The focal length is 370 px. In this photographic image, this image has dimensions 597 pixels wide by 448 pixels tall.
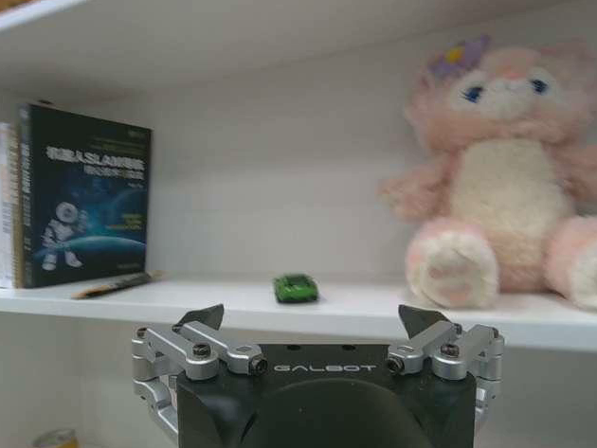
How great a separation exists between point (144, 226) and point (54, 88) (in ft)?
0.916

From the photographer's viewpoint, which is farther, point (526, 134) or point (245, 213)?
point (245, 213)

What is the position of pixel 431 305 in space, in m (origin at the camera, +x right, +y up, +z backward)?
(0.108, -0.066, -0.299)

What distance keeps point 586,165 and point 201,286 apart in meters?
0.436

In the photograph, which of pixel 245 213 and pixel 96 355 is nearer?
pixel 245 213

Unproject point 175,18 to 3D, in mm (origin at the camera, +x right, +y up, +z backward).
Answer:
(-144, 242, -432)

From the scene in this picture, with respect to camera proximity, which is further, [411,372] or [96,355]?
[96,355]

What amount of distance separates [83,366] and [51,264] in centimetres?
31.6

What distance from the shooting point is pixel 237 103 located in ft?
1.958

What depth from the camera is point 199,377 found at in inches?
4.52

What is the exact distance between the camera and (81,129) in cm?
56.1

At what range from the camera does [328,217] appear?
545 millimetres

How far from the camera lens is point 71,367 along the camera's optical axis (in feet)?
2.350

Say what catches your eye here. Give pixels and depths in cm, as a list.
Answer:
- car [296, 286]: 34.0 cm

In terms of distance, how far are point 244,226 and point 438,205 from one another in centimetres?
31.4

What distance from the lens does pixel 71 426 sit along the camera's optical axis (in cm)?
71.2

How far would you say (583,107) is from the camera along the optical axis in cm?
36.1

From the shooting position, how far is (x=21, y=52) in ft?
1.633
